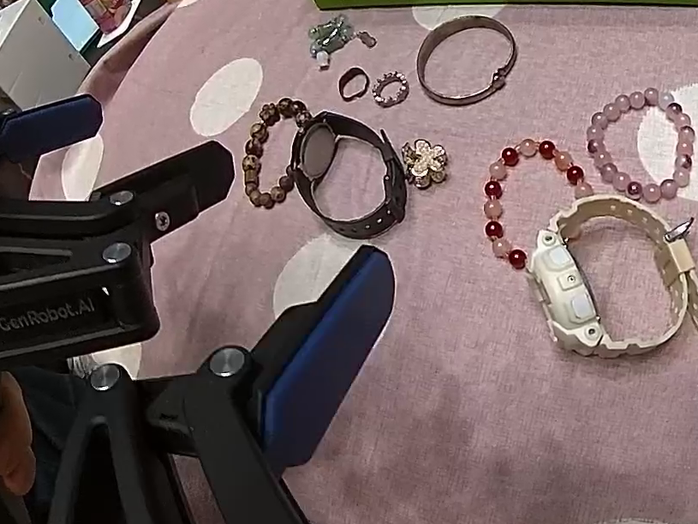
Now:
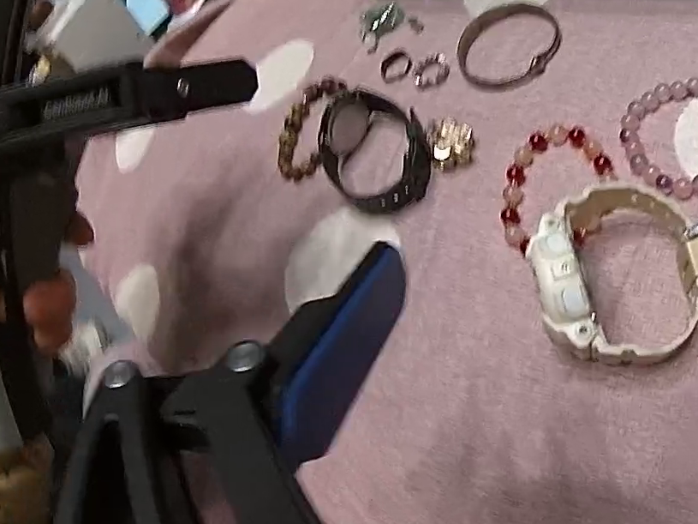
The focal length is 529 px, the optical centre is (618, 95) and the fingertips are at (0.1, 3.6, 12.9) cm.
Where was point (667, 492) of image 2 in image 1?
[676, 459]
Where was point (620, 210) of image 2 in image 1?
[597, 217]
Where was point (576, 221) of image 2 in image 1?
[565, 232]
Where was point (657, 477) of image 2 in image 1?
[666, 447]
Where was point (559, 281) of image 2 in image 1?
[567, 291]
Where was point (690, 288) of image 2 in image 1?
[672, 283]
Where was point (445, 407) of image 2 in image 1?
[459, 411]
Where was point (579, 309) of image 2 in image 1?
[587, 314]
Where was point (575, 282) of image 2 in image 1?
[581, 291]
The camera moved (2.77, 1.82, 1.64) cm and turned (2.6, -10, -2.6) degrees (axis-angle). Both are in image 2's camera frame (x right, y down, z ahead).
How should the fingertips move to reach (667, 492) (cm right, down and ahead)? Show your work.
Match in image 1: (676, 459)
Lens distortion: large, but it has little effect on this depth
Corrected for the turn = (676, 459) rotated by (-2.6, 10, 2.6) degrees = (757, 513)
Shift in x = 757 − 667 = 90 px
Pixels from centre = 757 − 618 = 139 px
Depth = (focal length × move right − pixels from centre × move ahead) / shift = (529 × 2.77 − 139 × 1.64) / 90 = (1465.33 − 227.96) / 90 = 1237.37 / 90 = 13.7 cm
Right of the camera ≈ 1.6 cm
Down from the camera ≈ 13.0 cm
Offset = (right, down, depth) − fingertips = (1.6, 13.0, 13.7) − (0.1, 3.6, 12.9) = (1.5, 9.4, 0.8) cm
Would the fingertips close on that exact spot? no
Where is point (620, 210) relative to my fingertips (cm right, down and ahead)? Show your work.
Match in image 1: (597, 217)
Lens distortion: small
Corrected for the turn = (597, 217) rotated by (-2.6, 10, 2.6) degrees = (684, 245)
Shift in x = 684 − 620 = 64 px
Pixels from centre = 684 − 618 = 66 px
Depth = (focal length × move right − pixels from centre × move ahead) / shift = (529 × 2.77 − 66 × 1.64) / 64 = (1465.33 − 108.24) / 64 = 1357.09 / 64 = 21.2 cm
Right of the camera = (x − centre x) × depth / focal length = (620 − 618) × 21.2 / 529 = 0.1 cm
Down from the camera = (y − centre y) × depth / focal length = (210 − 95) × 21.2 / 529 = 4.6 cm
Offset = (right, down, depth) − fingertips = (0.1, 4.6, 21.2) − (0.1, 3.6, 12.9) = (0.0, 1.0, 8.3) cm
Would the fingertips close on that exact spot? no
